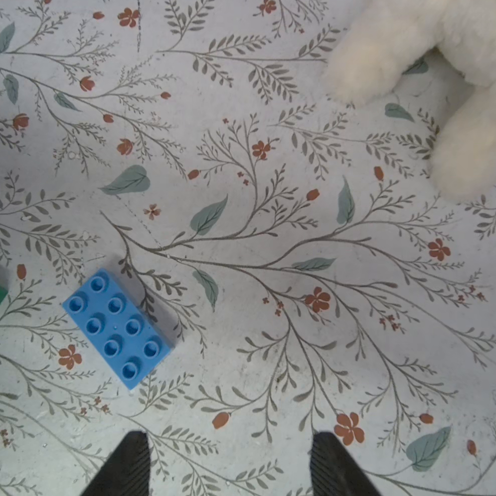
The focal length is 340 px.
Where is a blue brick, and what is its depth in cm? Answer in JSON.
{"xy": [120, 331], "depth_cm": 20.1}
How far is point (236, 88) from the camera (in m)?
0.252
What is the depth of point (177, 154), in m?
0.242
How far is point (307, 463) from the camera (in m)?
0.208
